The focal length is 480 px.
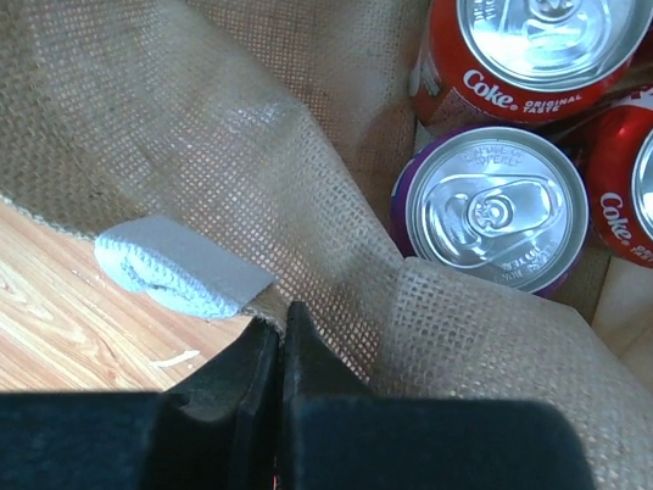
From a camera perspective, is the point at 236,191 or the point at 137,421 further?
the point at 236,191

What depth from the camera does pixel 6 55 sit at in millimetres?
128

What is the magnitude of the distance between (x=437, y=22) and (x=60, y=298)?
26.6 centimetres

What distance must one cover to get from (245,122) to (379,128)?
82mm

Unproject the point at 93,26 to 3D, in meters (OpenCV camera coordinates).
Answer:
(-0.078, -0.073, 0.155)

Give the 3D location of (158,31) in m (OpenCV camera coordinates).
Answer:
(-0.064, -0.082, 0.178)

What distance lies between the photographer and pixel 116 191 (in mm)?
135

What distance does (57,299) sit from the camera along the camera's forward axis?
0.950ft

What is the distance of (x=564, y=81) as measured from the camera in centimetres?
14.2

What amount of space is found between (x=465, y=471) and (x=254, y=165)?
0.460 feet

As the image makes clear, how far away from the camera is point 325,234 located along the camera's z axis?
143 millimetres

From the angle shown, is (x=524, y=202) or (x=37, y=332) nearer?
(x=524, y=202)

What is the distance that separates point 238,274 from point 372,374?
4.1cm

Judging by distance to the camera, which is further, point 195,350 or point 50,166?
point 195,350

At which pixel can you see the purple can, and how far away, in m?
(490, 210), 0.153 m

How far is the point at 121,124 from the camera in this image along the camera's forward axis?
5.97 inches

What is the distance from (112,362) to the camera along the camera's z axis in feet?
0.965

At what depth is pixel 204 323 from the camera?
285mm
